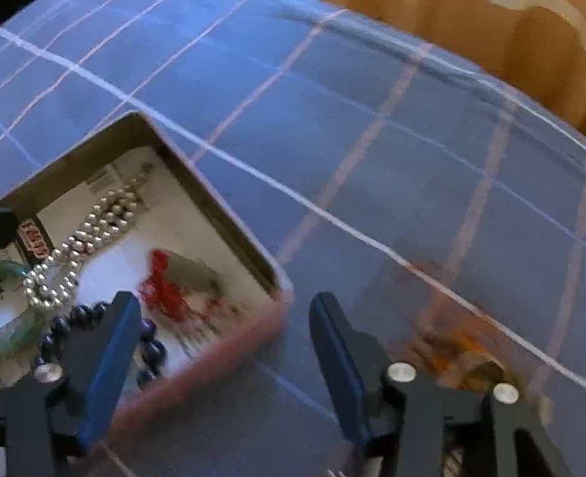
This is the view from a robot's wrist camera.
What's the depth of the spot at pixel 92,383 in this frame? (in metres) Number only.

0.071

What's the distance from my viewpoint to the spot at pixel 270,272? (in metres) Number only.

0.174

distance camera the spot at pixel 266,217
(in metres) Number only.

0.225

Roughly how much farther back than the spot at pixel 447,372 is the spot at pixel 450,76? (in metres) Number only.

0.118

